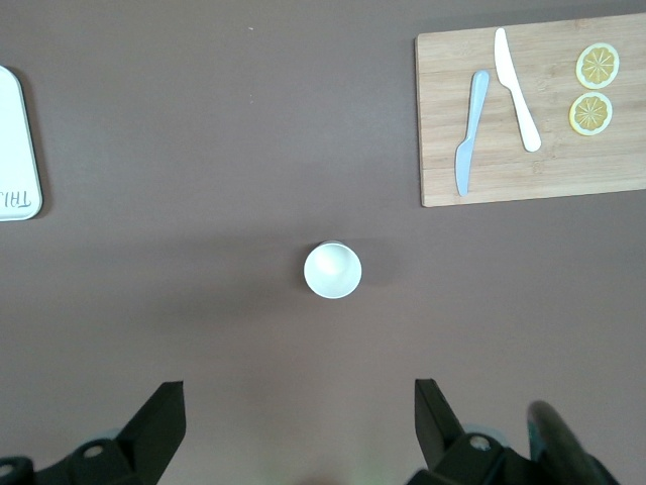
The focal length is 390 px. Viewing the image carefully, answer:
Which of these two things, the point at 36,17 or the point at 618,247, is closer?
the point at 36,17

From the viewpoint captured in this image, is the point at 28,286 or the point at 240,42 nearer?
the point at 240,42

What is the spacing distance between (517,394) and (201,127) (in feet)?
2.15

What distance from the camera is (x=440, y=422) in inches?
4.56

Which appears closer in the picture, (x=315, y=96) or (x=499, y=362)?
(x=315, y=96)

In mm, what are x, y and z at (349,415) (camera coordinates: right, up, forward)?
(41, -286, 649)

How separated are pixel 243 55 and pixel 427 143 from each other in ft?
0.95

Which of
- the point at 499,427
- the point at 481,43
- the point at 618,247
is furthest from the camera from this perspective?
the point at 499,427

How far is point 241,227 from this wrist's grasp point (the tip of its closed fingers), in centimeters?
45.4

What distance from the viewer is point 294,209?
59.0 centimetres

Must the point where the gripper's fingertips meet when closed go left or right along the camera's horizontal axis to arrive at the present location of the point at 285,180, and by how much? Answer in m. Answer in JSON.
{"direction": "left", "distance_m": 0.049}

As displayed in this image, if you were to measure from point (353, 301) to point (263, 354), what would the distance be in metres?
0.17

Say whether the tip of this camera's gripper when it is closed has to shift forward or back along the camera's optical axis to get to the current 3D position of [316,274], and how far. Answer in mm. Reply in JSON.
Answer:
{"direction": "forward", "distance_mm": 404}

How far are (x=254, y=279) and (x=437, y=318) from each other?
0.29m

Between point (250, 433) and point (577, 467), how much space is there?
0.65m

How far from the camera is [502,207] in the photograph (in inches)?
23.13

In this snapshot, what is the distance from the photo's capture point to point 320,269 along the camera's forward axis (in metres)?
0.59

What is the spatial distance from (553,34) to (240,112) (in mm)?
448

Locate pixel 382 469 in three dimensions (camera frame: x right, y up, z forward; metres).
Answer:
(0.098, -0.387, 0.667)

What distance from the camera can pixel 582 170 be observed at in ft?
1.85

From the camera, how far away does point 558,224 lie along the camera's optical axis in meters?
0.59

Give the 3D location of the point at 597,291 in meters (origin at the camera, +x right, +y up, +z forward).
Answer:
(0.428, -0.075, 0.609)

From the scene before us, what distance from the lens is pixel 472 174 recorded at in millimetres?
566

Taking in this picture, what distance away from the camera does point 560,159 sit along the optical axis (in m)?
0.56

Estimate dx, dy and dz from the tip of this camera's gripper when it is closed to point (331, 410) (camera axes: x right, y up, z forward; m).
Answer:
(0.021, -0.217, 0.484)

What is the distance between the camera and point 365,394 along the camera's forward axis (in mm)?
642

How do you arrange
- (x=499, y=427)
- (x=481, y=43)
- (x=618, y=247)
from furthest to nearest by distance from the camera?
(x=499, y=427)
(x=618, y=247)
(x=481, y=43)
